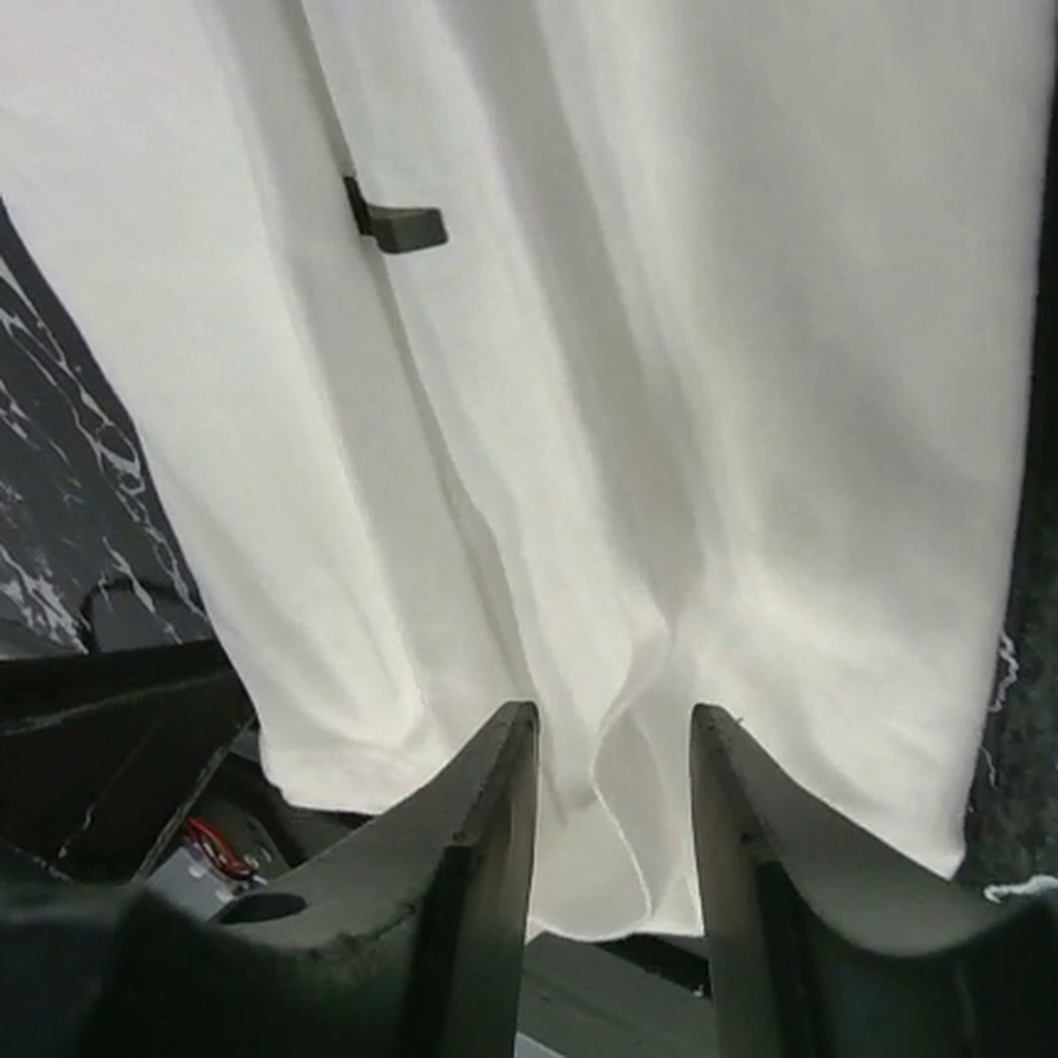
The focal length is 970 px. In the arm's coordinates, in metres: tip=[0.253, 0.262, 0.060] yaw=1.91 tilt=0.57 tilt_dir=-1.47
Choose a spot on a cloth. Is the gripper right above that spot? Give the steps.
Cloth: at (648, 449)
Spot straight below the gripper: (739, 569)
Error right in the image ≈ -0.021 m
Error up in the image ≈ 0.018 m
Image right, in the arm's axes = (cos(yaw), sin(yaw)) = (cos(1.91), sin(1.91)) = (-0.333, 0.943)
Image up, in the arm's axes = (-sin(yaw), cos(yaw)) = (-0.943, -0.333)
Move = error right × image right + error up × image up = -0.021 × (-0.333, 0.943) + 0.018 × (-0.943, -0.333) = (-0.010, -0.026) m
Target = tip + move = (0.253, 0.262) + (-0.010, -0.026) = (0.243, 0.236) m
Length of the move = √((-0.010)² + (-0.026)²) = 0.028 m
Lined up (within 0.02 m)? 0.028 ≥ 0.02, so no
